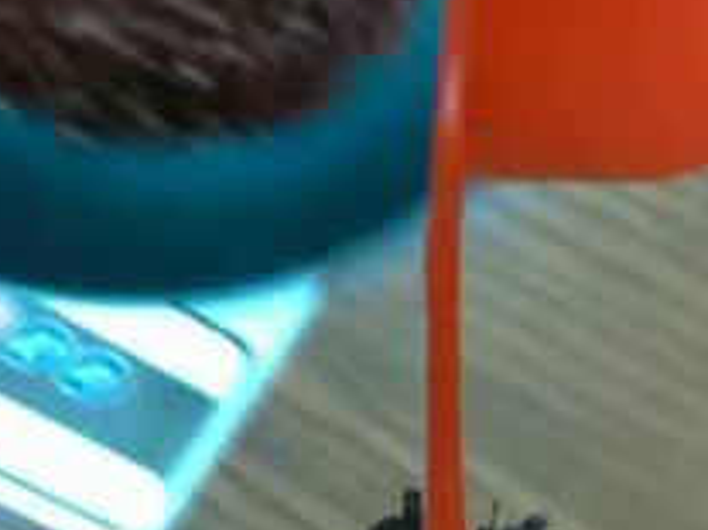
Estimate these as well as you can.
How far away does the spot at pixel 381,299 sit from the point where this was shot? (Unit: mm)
289 mm
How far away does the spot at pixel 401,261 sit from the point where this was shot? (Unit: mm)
288 mm
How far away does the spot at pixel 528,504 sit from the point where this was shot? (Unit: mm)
303 mm
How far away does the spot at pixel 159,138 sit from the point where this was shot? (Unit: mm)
230 mm
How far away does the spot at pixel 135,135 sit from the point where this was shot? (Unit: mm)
230 mm
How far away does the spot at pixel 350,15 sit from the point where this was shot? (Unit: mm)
229 mm
